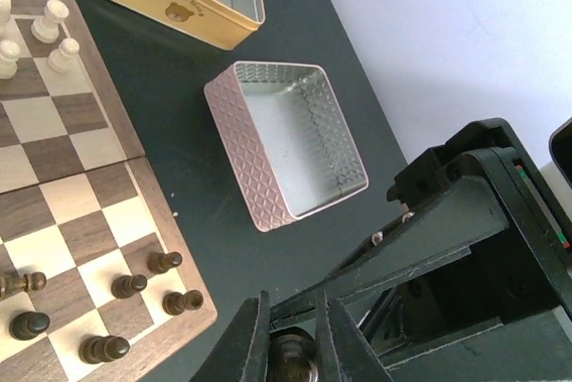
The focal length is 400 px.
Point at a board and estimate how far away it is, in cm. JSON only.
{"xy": [83, 224], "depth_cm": 26.3}
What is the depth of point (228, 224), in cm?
38.6
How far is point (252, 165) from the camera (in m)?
0.395
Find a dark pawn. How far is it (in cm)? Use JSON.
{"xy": [29, 325], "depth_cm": 20.4}
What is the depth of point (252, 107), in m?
0.473
